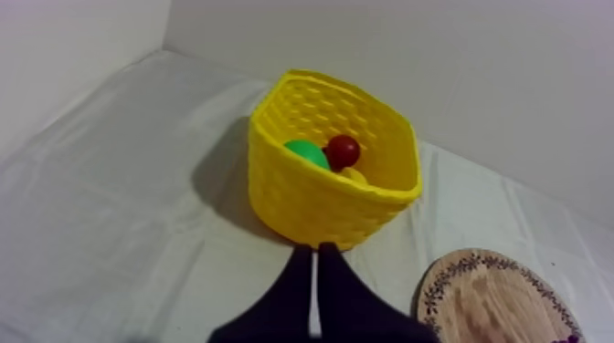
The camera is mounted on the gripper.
Prompt: Would you say the small red fruit at <344, 150> or the point at <159, 38> is farther from the camera?
Response: The point at <159, 38>.

Prompt: what depth is the basket at <320, 196> at
Round it.
Response: 32 centimetres.

Prompt: What's the spatial distance between the basket at <320, 196> and the small red fruit at <344, 150>? Round it.
Response: 16 centimetres.

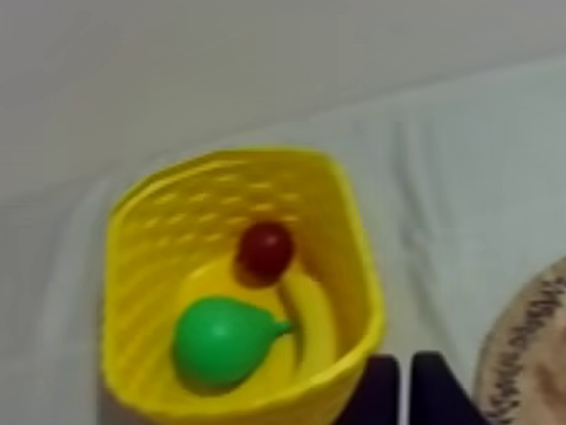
Prompt: Would you say the banana at <315, 309> or the point at <365, 139> is farther from the camera?
Response: The point at <365, 139>.

Prompt: what depth is the basket at <248, 419> at
Round it.
Response: 39 centimetres.

Prompt: What's the spatial distance between the small red fruit at <267, 247> and the banana at <315, 309>? Round it.
Response: 7 centimetres.

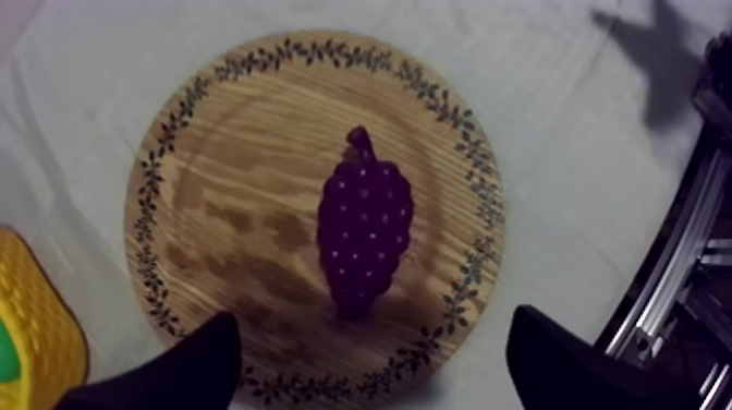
Prompt: Would you say the point at <403, 212> or the point at <64, 113> is farther from the camera?
Response: The point at <64, 113>.

Prompt: what depth is the board at <218, 196> at
Round it.
Response: 37 centimetres.

Prompt: What's the spatial distance between the point at <403, 212> and the board at <218, 196>? Round it.
Response: 17 centimetres.

